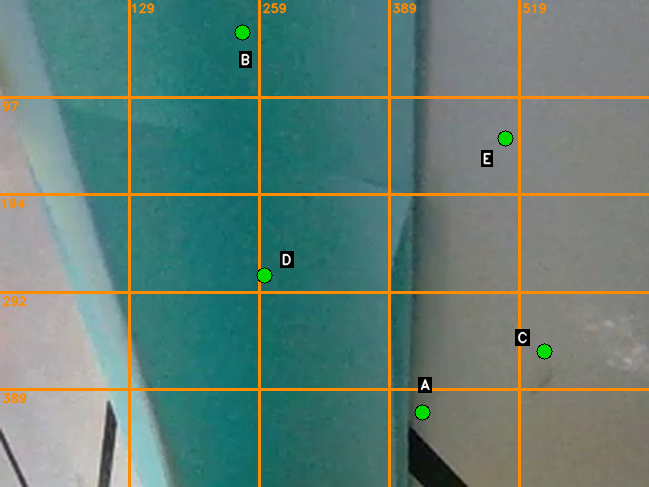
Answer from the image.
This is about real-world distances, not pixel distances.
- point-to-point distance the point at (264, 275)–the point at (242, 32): 1.9 centimeters
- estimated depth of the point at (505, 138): 6.5 centimeters
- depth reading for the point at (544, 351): 6.5 centimeters
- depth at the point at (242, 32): 6.3 centimeters
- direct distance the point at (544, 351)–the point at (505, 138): 1.5 centimeters
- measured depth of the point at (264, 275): 7.1 centimeters
